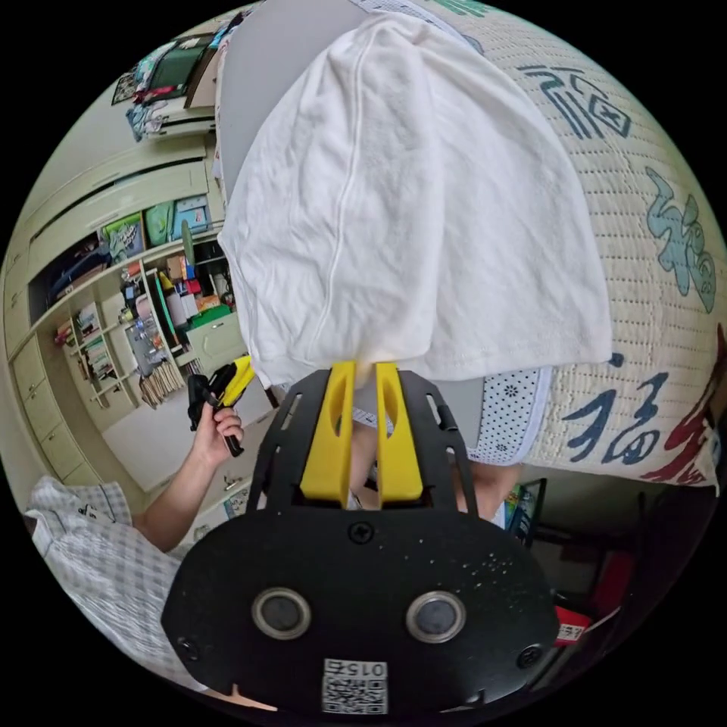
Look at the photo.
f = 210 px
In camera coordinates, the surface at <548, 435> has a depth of 21 cm.
